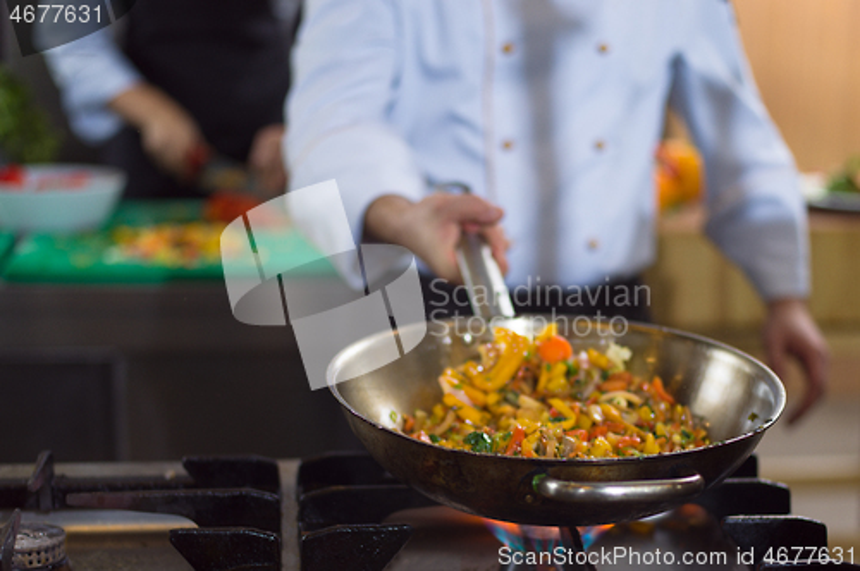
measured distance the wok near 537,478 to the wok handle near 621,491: 66 millimeters
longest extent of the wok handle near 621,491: 119 millimeters
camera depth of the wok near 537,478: 950 millimeters
